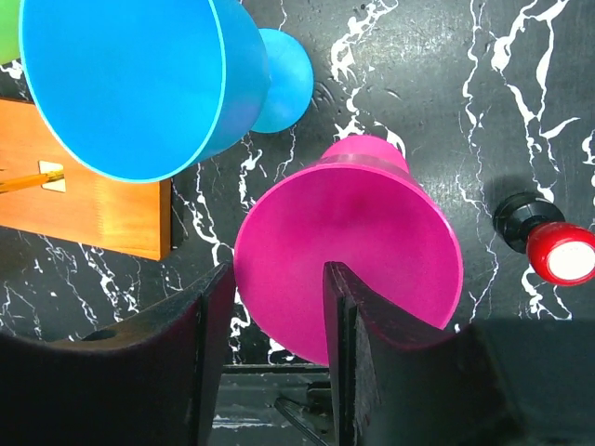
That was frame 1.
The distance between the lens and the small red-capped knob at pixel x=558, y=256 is 0.202 metres.
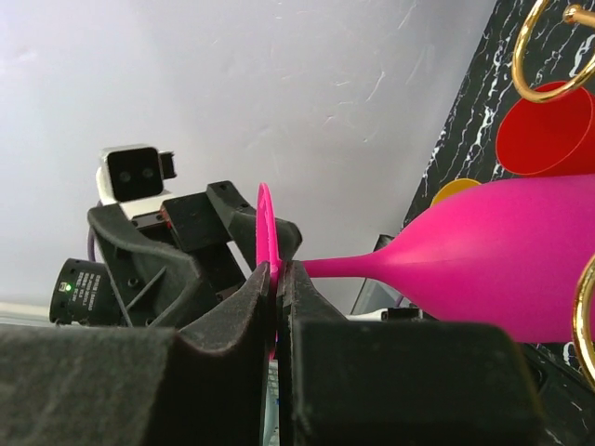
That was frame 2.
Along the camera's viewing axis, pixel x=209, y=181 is 0.640 metres out.
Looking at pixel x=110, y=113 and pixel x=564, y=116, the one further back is pixel x=110, y=113.
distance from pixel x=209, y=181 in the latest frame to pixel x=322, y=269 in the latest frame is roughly 0.514 metres
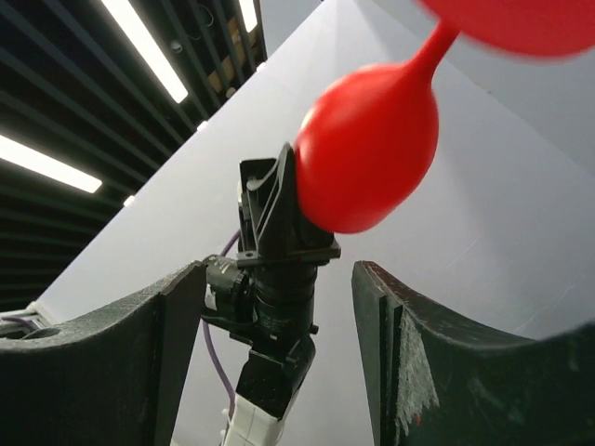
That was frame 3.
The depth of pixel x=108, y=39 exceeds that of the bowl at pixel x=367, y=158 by 1.814 metres.
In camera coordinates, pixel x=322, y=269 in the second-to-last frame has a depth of 0.163 metres.
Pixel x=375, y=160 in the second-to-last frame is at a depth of 0.703 metres.
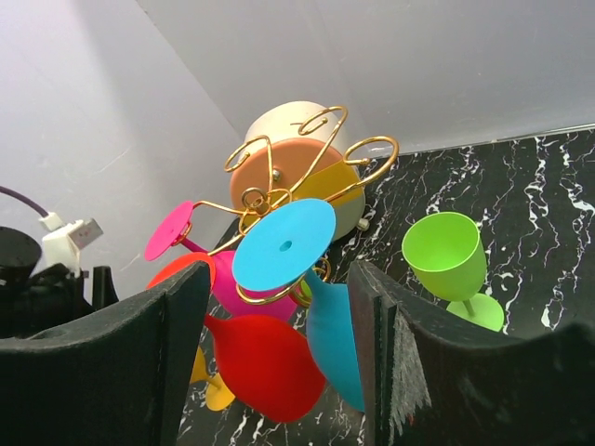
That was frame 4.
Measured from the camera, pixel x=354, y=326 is 0.134 metres away.
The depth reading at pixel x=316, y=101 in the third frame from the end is 0.634 metres.
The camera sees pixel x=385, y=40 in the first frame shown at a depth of 0.252 metres.
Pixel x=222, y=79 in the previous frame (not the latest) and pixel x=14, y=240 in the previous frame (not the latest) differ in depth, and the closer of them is pixel x=14, y=240 in the previous frame (not the latest).
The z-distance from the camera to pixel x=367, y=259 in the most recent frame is 0.662 metres.
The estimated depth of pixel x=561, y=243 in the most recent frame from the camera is 0.493 metres.
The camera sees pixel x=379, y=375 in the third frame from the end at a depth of 0.031 metres.
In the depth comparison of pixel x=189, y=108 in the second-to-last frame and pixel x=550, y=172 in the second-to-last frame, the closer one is pixel x=550, y=172 in the second-to-last frame.
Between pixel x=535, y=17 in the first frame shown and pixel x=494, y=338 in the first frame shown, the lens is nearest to pixel x=494, y=338 in the first frame shown.
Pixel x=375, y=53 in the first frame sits 0.256 metres from the camera.
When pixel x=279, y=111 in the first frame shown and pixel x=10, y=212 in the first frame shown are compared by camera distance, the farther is pixel x=10, y=212 in the first frame shown.
